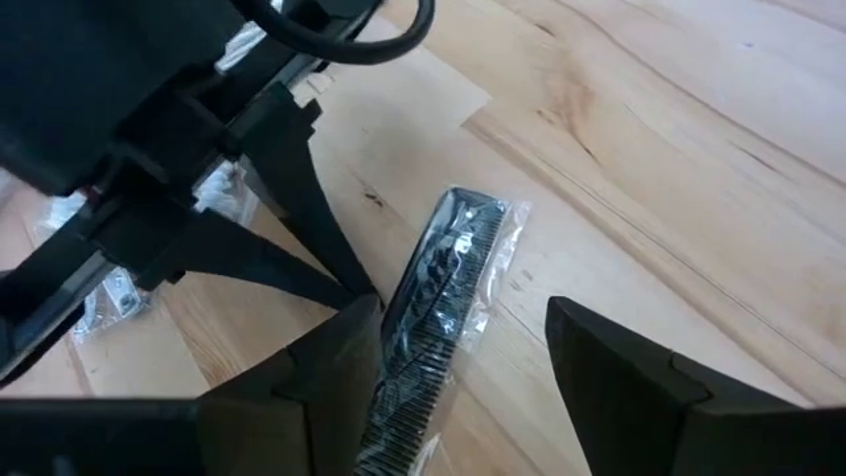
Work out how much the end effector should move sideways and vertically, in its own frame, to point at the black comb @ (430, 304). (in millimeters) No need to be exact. You'd move 8 millimeters to the left and 27 millimeters down.
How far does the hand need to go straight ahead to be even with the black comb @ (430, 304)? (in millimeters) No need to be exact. Approximately 52 millimeters.
